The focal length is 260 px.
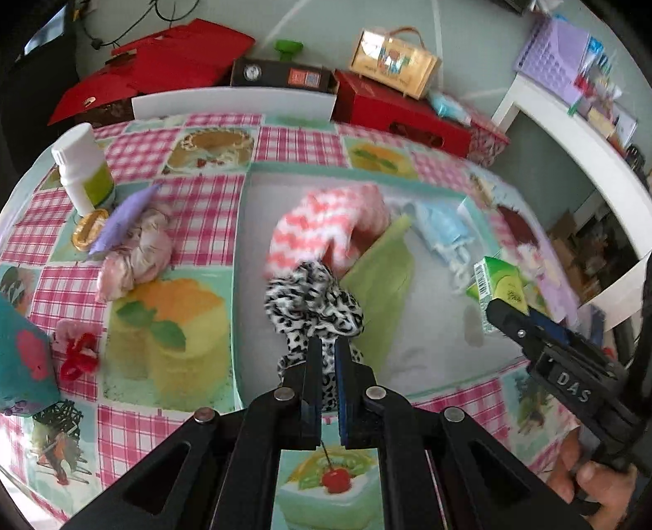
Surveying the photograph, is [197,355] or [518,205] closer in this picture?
[197,355]

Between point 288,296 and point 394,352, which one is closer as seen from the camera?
point 288,296

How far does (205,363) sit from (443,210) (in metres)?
0.289

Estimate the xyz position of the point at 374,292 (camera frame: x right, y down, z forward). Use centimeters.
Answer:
(3.9, 2.2, 20.4)

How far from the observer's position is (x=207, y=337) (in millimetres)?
168

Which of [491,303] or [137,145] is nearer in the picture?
[491,303]

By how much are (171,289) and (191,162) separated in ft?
0.577

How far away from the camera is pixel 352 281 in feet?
0.626

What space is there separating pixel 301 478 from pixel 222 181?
0.950 feet

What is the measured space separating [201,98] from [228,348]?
43.9 centimetres

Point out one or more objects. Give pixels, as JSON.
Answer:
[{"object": "bottle", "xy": [81, 167]}, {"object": "bow", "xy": [79, 355]}]

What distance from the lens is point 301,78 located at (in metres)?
0.373

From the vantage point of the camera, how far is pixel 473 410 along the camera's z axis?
0.176 meters

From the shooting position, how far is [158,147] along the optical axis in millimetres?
272

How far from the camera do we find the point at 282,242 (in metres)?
0.195

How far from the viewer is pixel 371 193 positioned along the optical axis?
217 millimetres

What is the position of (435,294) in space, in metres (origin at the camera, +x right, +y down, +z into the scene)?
(0.108, 0.028, 0.234)

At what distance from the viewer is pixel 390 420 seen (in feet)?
0.192
